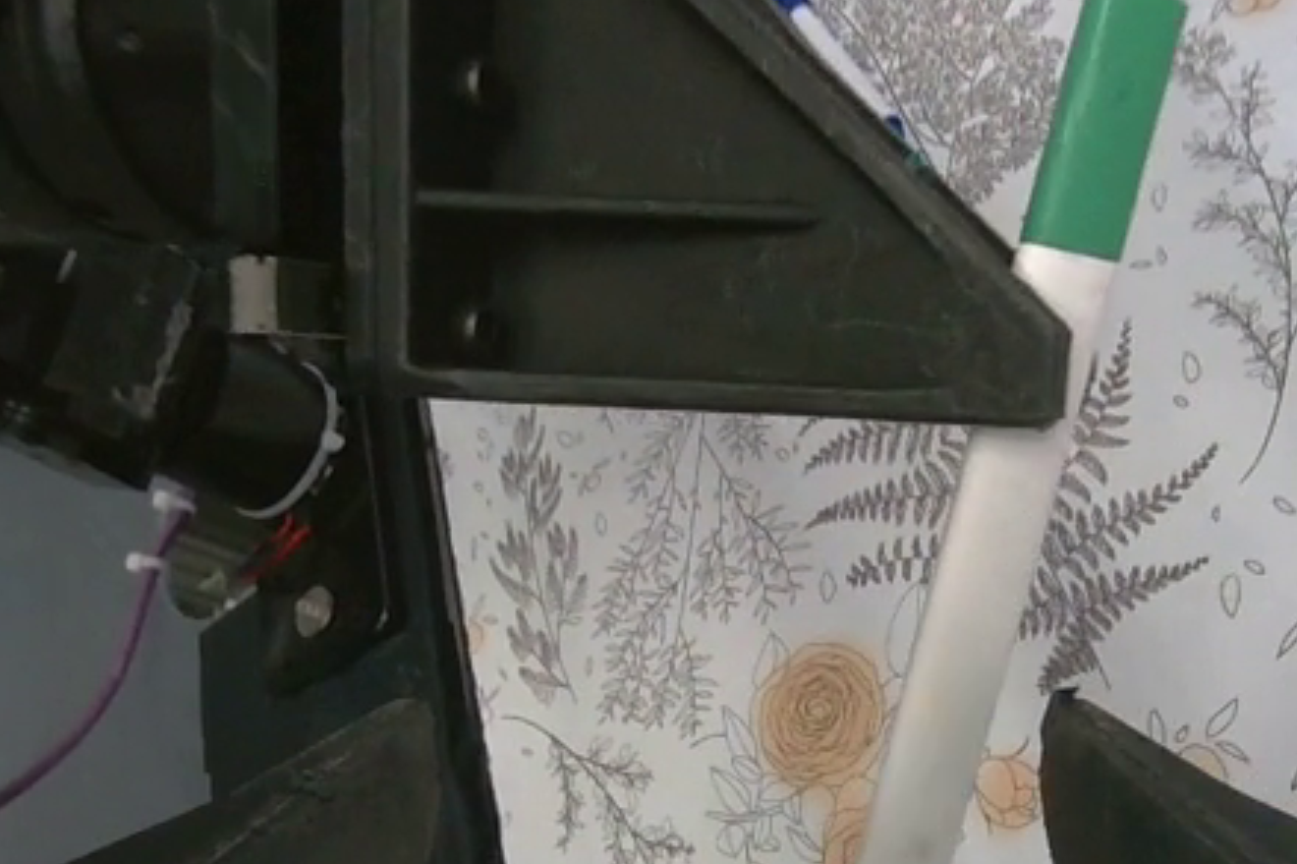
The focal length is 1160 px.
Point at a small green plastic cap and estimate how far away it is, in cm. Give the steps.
Position in the image: (1118, 66)
Edge pixels: (1057, 105), (1154, 130)
Size in the image = √((1154 - 1057)² + (130 - 105)²) = 100 px
Real size ≈ 1.1 cm
Distance from the camera = focal length · real size / size in the image = 1160 · 1.1 / 100 = 12.8 cm
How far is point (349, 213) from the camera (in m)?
0.139
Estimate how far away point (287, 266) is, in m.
0.135
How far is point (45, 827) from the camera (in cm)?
50.4
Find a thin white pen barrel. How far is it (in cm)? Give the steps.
Position in the image: (1015, 464)
Edge pixels: (939, 560), (1027, 583)
Size in the image = √((1027 - 939)² + (583 - 560)²) = 91 px
Real size ≈ 1.1 cm
Distance from the camera = focal length · real size / size in the image = 1160 · 1.1 / 91 = 14.0 cm
